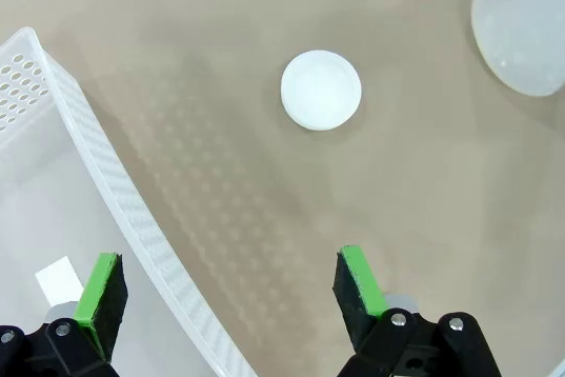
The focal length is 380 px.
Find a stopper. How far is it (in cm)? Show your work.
Pixel: (320, 91)
Opposite edges: (280, 90), (361, 90)
Size in pixels = 361 - 280 = 81 px
True size ≈ 5.5 cm
Depth = focal length * true size / size in pixels = 380 * 5.5 / 81 = 25.8 cm
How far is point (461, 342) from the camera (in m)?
0.082
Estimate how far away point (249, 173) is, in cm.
25.3
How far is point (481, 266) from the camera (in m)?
0.227
